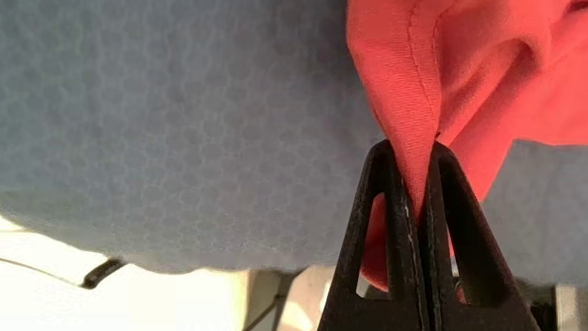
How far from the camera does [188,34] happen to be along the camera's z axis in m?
0.152

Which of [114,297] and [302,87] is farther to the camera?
[114,297]

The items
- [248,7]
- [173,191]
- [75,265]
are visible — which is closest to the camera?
[248,7]

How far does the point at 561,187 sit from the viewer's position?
191mm

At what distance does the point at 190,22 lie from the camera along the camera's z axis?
15.0cm

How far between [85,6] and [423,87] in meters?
0.104

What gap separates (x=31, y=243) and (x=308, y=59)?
2.373 ft

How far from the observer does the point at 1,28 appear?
0.528ft

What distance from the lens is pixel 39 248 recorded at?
2.479 ft

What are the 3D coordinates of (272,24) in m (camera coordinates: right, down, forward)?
(-0.006, -0.043, 0.149)

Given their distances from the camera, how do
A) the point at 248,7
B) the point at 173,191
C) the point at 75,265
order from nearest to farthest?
the point at 248,7, the point at 173,191, the point at 75,265

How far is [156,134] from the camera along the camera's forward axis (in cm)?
16.7

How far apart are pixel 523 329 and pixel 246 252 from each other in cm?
14.6

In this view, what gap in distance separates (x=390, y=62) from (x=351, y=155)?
67 millimetres

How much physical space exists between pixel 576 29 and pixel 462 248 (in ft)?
0.322

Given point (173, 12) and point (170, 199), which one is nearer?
point (173, 12)

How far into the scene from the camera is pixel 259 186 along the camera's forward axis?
0.584 ft

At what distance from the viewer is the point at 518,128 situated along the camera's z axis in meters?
0.160

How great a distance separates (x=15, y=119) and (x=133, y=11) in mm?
57

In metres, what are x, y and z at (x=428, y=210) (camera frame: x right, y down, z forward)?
(0.027, 0.009, 0.096)

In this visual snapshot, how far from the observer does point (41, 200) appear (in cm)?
18.9

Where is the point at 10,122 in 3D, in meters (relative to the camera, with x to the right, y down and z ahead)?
(-0.092, -0.014, 0.172)

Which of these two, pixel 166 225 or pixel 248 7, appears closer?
pixel 248 7
